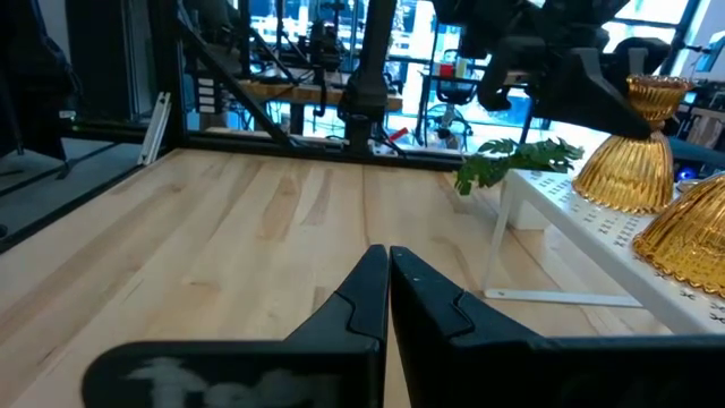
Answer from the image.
How far away does the point at (42, 357) sit from the point where this was shot, in centimeters?
26.7
Who is nearer to the camera, the point at (649, 245) or the point at (596, 305)?
point at (649, 245)
The point at (510, 88) is how far from the camera, in centimeters?
31.9
How far does the point at (269, 162) lie from the point of view of this shot, in centimeters?
71.9
